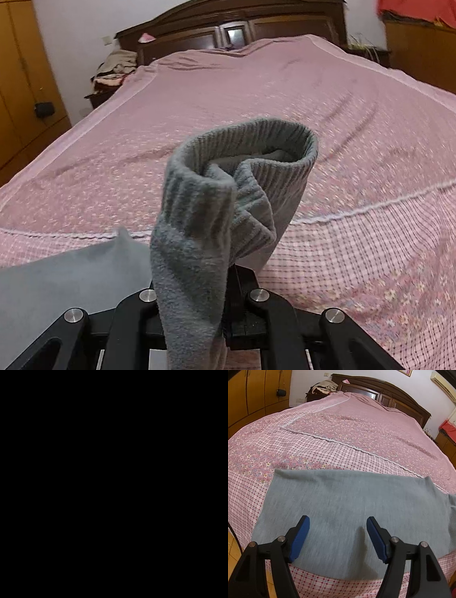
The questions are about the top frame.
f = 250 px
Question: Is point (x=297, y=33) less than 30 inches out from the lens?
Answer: No

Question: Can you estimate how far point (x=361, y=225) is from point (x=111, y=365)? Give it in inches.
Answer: 10.4

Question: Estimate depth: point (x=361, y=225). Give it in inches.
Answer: 9.5

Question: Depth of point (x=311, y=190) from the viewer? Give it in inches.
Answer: 11.8

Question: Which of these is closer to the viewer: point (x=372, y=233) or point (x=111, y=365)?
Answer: point (x=111, y=365)

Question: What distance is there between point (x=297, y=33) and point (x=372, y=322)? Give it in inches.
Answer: 80.5

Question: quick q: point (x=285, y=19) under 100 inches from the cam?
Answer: Yes

